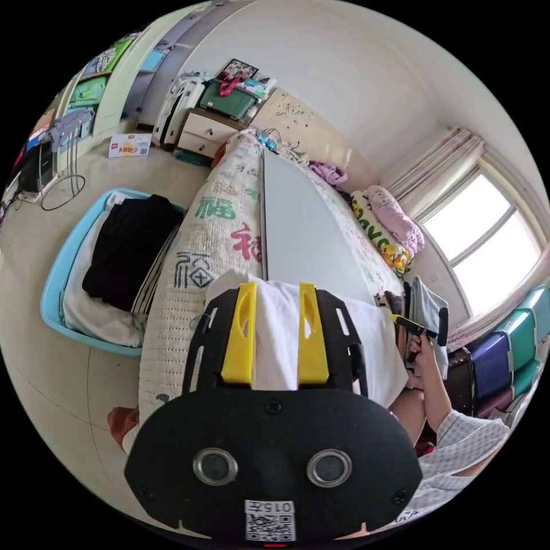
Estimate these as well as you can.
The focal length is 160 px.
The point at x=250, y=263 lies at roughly 306 mm from the camera.
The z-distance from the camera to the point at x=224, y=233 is 313 mm.
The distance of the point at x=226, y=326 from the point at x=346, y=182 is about 2650 mm.
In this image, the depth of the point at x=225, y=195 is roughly 405 mm.
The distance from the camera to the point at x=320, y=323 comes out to 85 mm.
